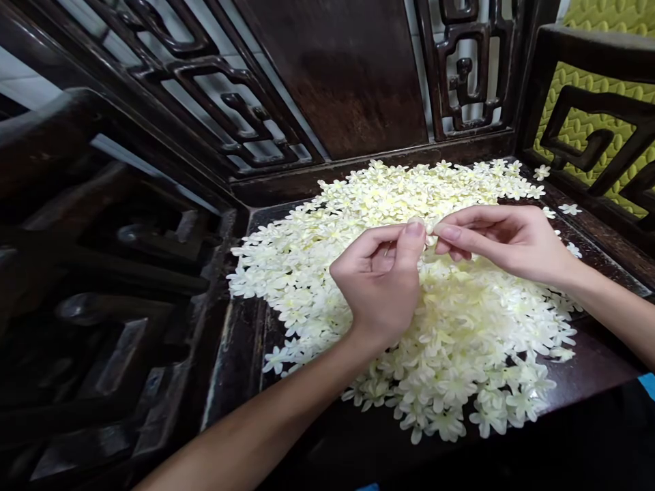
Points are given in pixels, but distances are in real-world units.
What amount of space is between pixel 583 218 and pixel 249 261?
0.51 m

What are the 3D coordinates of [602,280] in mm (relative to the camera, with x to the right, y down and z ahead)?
(197, 38, 98)

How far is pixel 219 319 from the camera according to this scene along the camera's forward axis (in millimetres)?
377

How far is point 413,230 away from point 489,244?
0.196ft

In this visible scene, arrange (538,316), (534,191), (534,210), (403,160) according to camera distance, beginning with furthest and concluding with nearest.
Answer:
(403,160)
(534,191)
(538,316)
(534,210)

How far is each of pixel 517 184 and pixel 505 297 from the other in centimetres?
28.4

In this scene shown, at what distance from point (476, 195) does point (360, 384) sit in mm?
363

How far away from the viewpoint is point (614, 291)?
0.309ft

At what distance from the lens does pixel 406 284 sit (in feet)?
0.50

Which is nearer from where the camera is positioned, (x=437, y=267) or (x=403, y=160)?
(x=437, y=267)

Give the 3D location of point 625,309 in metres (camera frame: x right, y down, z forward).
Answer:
(0.216, 0.069, 0.091)

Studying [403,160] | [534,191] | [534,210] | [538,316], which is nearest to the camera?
[534,210]

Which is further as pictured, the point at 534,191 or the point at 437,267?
the point at 534,191

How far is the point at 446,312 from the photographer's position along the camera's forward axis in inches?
7.12

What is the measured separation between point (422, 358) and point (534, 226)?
17.2cm

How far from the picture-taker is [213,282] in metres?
0.40

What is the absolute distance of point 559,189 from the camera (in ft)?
0.83

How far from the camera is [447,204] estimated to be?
1.040ft

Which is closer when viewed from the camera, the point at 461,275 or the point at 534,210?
the point at 534,210

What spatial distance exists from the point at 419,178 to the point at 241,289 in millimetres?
328

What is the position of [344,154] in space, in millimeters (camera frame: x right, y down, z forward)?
(26, -205, 406)

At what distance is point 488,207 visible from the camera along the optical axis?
0.14 m

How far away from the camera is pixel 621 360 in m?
0.12
